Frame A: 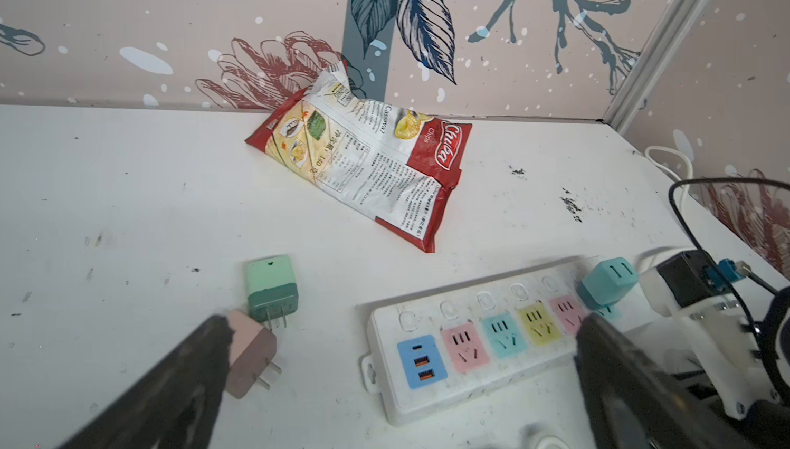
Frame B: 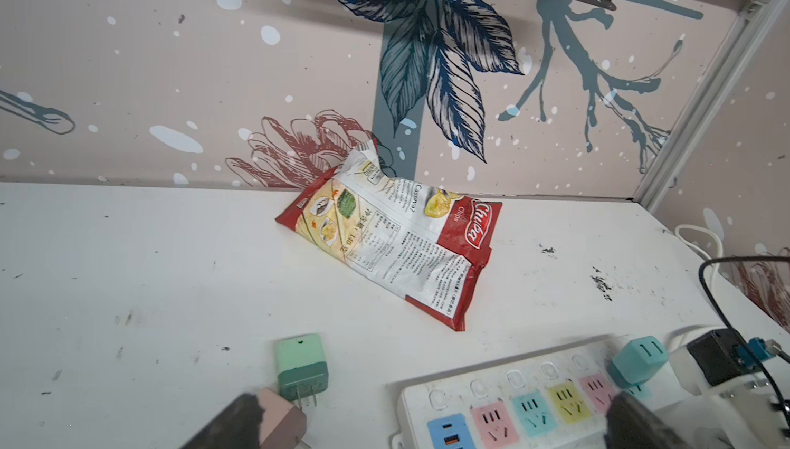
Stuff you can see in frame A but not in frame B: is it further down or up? down
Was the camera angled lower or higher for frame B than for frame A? higher
